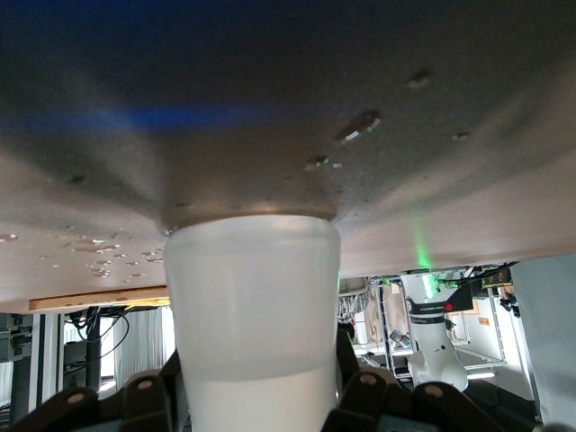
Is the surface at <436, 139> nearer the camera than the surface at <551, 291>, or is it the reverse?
surface at <436, 139>
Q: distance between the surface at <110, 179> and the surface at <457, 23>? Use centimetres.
7
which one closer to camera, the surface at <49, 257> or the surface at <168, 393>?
surface at <168, 393>
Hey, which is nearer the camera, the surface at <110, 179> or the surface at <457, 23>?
surface at <457, 23>
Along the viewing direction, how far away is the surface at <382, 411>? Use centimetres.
10
